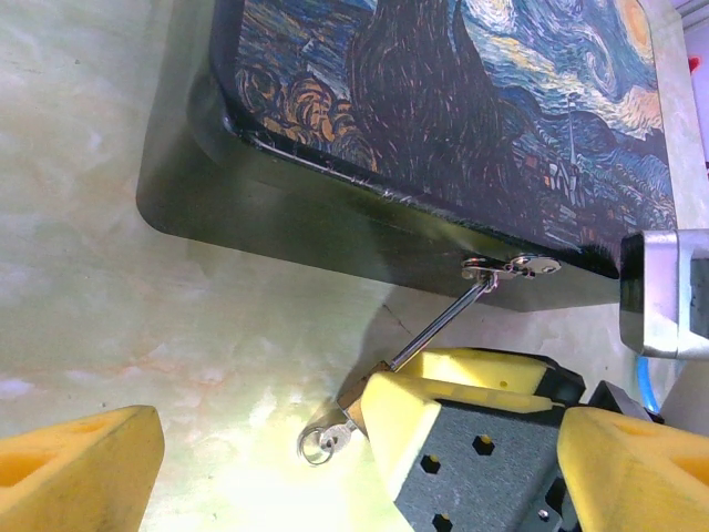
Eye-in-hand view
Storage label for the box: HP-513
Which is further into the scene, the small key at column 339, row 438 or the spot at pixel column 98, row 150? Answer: The small key at column 339, row 438.
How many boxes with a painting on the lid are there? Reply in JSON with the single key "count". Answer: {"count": 1}
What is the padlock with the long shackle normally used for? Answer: Locking something shut
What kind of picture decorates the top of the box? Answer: It has a swirling, painted night sky over a village with a tall dark tree.
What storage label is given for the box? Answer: HP-513
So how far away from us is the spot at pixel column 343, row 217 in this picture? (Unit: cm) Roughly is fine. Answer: 13 centimetres.
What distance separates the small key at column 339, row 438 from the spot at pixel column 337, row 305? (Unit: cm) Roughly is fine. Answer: 6 centimetres.
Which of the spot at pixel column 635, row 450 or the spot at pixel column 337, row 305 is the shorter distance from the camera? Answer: The spot at pixel column 635, row 450.
